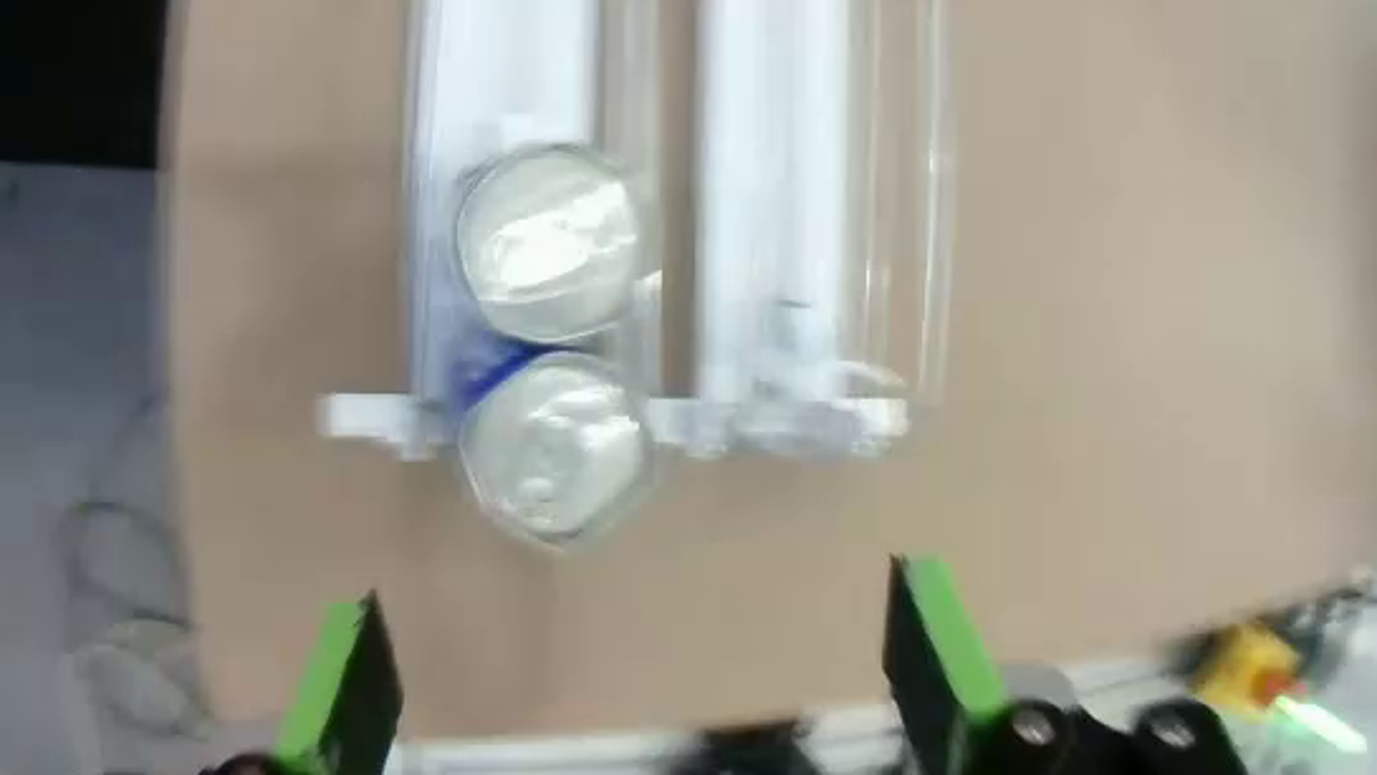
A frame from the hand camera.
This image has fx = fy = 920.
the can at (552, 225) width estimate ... 0.05 m.
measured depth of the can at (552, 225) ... 0.23 m.
